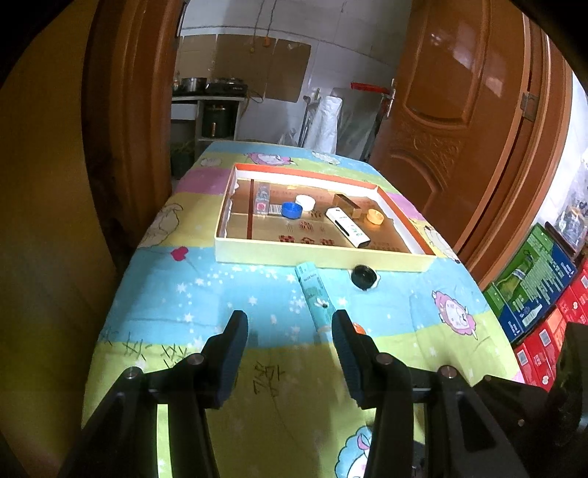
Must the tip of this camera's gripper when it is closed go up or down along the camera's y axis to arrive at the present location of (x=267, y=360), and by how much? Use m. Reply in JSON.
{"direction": "down", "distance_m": 0.048}

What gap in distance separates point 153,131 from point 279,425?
350mm

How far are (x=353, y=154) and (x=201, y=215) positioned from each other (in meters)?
1.555

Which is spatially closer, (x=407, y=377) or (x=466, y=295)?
(x=407, y=377)

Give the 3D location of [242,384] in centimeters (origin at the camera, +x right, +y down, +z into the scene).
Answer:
(-3.7, 9.5, 14.7)

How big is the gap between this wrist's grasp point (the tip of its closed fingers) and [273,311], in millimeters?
78

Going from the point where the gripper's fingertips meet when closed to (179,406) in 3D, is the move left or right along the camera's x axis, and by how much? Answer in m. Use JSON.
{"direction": "left", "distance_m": 0.034}

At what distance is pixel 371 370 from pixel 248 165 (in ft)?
1.276

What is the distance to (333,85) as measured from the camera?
5.724ft

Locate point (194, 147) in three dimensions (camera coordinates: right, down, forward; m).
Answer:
(-0.792, -0.893, 1.565)

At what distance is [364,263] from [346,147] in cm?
168.1

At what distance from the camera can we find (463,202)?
1.870 ft

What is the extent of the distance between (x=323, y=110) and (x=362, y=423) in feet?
5.427

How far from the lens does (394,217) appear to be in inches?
15.05

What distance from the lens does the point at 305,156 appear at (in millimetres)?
608

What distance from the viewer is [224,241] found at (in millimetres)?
215

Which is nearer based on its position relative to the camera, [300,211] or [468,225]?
[300,211]

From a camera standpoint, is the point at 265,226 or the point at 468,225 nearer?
the point at 265,226

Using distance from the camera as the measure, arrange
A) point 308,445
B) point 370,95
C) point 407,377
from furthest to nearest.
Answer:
point 370,95 > point 308,445 > point 407,377

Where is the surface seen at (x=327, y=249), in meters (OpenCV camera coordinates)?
(0.039, -0.008, 0.240)

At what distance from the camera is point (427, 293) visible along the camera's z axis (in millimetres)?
265

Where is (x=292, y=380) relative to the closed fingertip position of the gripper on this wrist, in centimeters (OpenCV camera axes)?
(0.1, 6.2, 2.8)

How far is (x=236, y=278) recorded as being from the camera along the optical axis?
223 millimetres

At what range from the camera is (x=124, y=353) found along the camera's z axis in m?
0.133

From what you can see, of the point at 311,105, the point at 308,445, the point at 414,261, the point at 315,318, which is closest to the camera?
the point at 308,445

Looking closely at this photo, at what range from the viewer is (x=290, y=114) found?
1894 mm

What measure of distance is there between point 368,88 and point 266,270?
1700 mm
